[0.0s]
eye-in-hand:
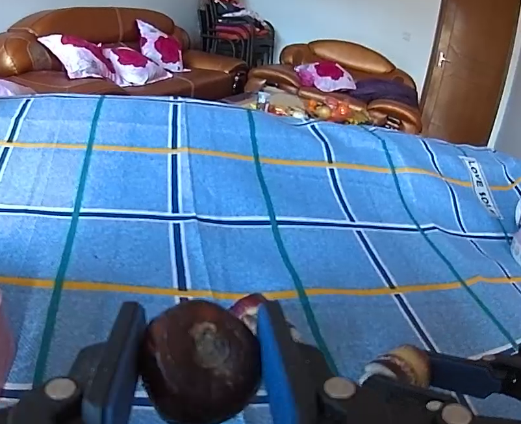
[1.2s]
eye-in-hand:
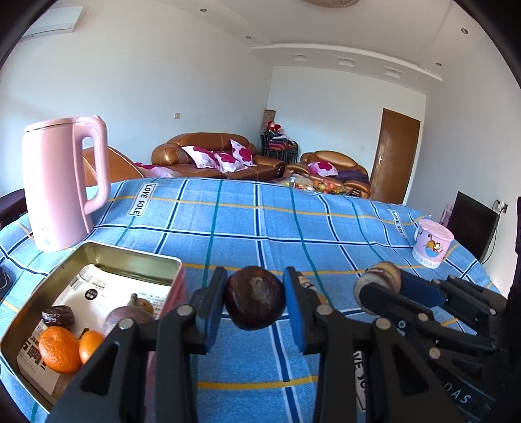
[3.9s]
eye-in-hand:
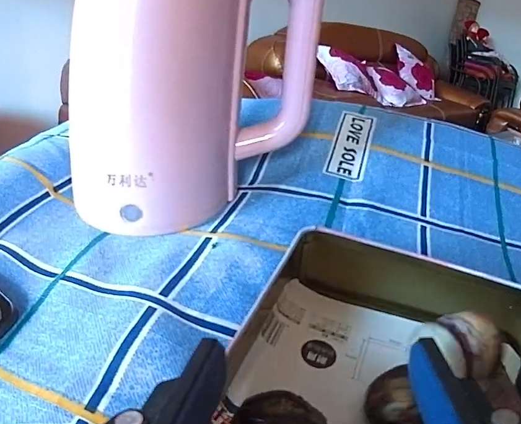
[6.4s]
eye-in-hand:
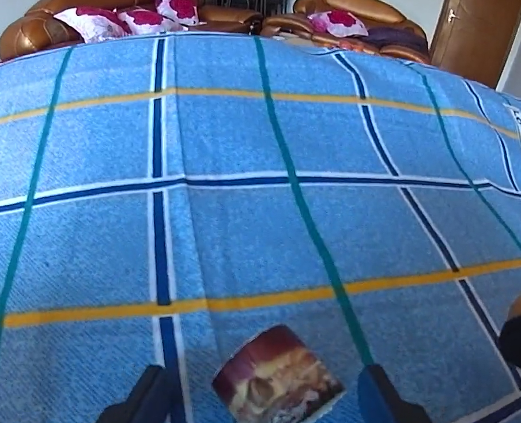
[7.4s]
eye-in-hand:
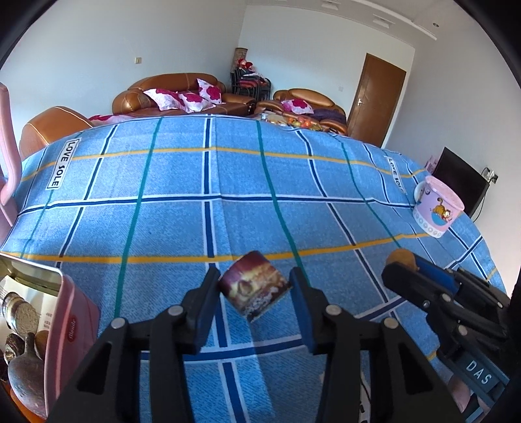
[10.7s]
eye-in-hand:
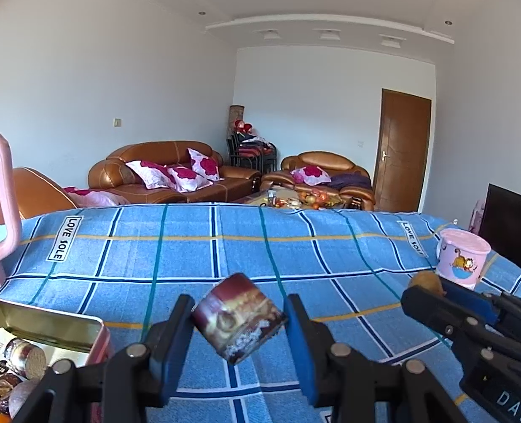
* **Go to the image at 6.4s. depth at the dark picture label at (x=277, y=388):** 9cm.
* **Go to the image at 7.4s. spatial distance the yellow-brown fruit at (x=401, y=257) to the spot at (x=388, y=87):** 448cm.
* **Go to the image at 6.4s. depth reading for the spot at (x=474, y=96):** 31cm.
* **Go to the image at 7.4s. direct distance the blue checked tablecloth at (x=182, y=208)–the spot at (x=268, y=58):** 438cm.
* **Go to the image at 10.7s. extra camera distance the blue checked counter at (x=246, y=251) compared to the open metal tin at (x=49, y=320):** 21cm.
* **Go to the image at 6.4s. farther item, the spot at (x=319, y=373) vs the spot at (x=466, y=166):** The spot at (x=466, y=166).
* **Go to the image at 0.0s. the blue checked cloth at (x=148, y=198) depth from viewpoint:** 31cm.
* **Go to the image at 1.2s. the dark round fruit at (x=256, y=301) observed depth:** 10cm.
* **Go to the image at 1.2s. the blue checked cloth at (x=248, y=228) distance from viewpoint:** 35cm.
